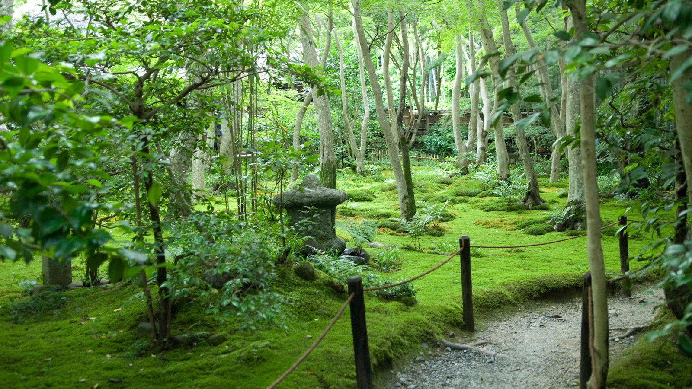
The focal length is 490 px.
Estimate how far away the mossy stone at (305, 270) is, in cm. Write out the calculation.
Endpoints: (293, 270), (315, 270)
Actual span ≈ 20.3 cm
Span in the image = 315 − 293 = 22 px
Depth = focal length × actual span ÷ span in the image = 490 × 20.3 ÷ 22 = 452.1 cm
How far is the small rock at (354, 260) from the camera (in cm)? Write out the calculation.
Endpoints: (338, 257), (367, 262)
Actual span ≈ 35.9 cm
Span in the image = √((367 − 338)² + (262 − 257)²) = 29 px
Depth = focal length × actual span ÷ span in the image = 490 × 35.9 ÷ 29 = 606.6 cm
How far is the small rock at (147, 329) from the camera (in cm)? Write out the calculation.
Endpoints: (136, 327), (158, 327)
Actual span ≈ 16.4 cm
Span in the image = 158 − 136 = 22 px
Depth = focal length × actual span ÷ span in the image = 490 × 16.4 ÷ 22 = 365.3 cm
